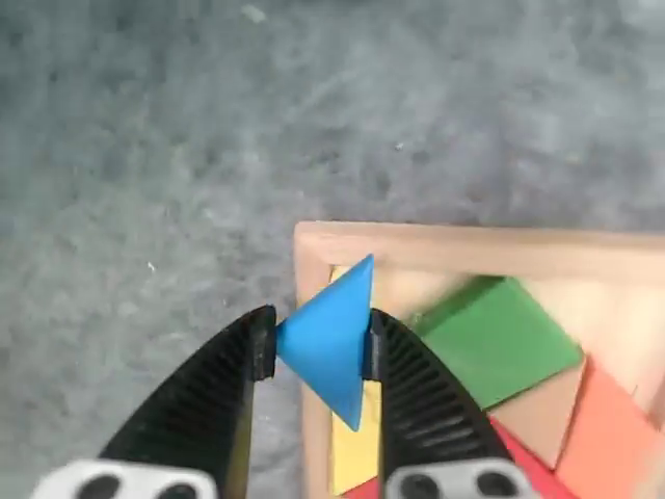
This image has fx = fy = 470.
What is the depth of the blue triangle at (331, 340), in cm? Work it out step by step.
True span ≈ 2.2 cm
Opposite edges: (277, 335), (364, 343)
Span in the image = sqrt((364 - 277)^2 + (343 - 335)^2) = 87 px
Distance = focal length * true span / span in the image = 470 * 2.2 / 87 = 11.9 cm
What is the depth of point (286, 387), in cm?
16.6
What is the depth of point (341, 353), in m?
0.12
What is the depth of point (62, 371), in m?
0.18
